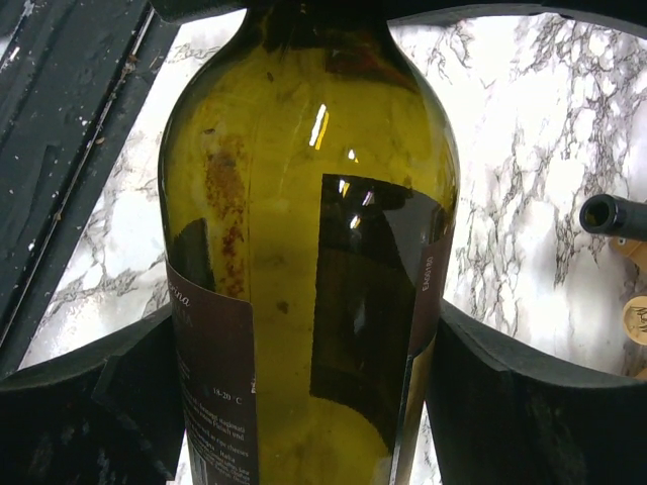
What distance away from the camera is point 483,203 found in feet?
1.142

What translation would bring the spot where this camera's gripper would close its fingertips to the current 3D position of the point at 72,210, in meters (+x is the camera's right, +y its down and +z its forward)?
(-0.162, -0.042, 0.110)

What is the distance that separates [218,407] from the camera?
88 millimetres

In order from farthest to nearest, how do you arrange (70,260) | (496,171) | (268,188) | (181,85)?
(496,171)
(181,85)
(70,260)
(268,188)

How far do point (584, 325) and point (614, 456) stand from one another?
0.387 meters

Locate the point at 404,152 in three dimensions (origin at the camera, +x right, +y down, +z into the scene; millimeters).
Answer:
(15, -18, 75)

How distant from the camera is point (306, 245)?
0.242 feet

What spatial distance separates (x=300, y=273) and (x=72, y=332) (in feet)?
0.795

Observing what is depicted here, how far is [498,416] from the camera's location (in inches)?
2.81

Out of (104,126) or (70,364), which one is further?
(104,126)

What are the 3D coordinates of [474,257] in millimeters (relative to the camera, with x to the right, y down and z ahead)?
(127, 10, 341)

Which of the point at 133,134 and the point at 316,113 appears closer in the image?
the point at 316,113

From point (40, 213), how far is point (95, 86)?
0.094 m

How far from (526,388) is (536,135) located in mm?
374

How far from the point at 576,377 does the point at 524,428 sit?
0.012 meters

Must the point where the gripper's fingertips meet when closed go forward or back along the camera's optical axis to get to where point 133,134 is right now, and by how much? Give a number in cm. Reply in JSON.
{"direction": "forward", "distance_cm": 12.2}

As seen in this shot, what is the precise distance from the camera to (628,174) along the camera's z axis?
0.401 meters

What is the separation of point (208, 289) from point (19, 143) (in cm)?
25.7

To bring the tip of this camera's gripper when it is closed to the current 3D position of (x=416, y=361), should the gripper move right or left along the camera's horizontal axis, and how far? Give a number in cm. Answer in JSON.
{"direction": "right", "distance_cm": 2.6}

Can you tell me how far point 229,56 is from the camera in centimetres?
8.1

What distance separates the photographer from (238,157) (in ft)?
0.236

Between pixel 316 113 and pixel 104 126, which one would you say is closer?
pixel 316 113

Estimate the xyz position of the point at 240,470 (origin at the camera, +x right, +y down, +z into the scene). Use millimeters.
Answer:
(-20, 52, 91)

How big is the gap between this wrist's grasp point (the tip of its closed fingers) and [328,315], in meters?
0.072

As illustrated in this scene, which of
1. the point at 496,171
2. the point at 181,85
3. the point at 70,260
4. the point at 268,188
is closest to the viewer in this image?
the point at 268,188

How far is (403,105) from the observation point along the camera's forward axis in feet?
0.253

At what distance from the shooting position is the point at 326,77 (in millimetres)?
74
